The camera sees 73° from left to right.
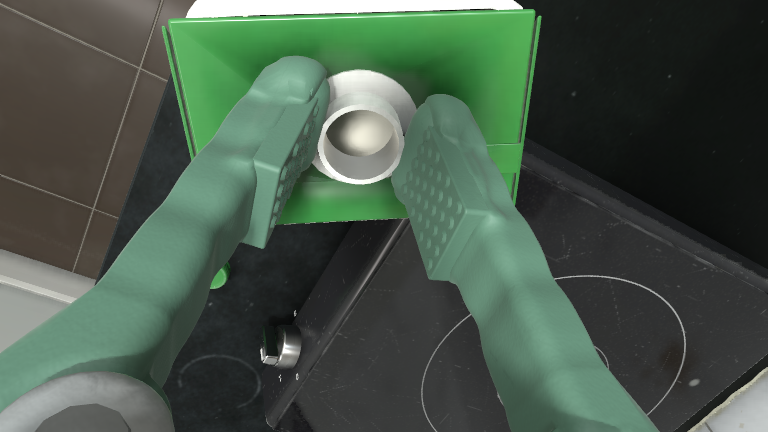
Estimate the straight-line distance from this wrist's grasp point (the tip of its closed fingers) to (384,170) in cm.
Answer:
1.2

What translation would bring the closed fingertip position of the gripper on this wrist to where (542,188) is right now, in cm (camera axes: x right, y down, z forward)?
(10.1, 0.6, 18.2)

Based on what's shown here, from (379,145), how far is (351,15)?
0.061 meters

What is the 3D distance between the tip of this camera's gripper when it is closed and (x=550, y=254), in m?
0.243

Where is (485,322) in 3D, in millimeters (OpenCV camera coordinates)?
(20, 21, 102)

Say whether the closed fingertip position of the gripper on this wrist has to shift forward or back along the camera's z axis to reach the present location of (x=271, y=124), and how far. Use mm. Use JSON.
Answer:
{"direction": "back", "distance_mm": 30}

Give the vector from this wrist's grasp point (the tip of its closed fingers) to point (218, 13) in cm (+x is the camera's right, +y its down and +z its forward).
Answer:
(-3.5, -2.6, -0.8)

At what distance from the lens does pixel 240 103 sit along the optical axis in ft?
0.356

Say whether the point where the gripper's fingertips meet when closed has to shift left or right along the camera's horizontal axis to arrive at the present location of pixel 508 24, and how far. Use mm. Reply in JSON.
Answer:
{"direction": "right", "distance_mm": 36}

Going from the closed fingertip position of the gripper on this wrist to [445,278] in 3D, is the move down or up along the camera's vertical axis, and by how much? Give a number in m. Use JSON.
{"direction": "down", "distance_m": 0.036}

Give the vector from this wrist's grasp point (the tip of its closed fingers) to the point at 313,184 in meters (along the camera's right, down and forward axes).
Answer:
(-0.014, 0.014, 0.013)

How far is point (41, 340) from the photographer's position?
6.1 centimetres

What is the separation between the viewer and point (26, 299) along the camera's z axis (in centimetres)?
129.7

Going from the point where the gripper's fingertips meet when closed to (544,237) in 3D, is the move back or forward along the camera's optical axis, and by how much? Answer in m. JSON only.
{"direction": "forward", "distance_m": 0.202}

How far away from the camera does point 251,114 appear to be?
0.106 meters

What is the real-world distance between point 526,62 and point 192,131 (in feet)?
0.290

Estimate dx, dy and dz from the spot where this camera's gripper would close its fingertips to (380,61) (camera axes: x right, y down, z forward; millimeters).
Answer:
(5, -16, -3)

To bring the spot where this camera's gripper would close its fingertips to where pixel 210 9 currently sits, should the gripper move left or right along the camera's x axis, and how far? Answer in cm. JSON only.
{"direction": "left", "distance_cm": 3.9}

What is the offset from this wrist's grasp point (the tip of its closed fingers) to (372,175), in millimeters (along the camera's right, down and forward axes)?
(2, 12, 2)
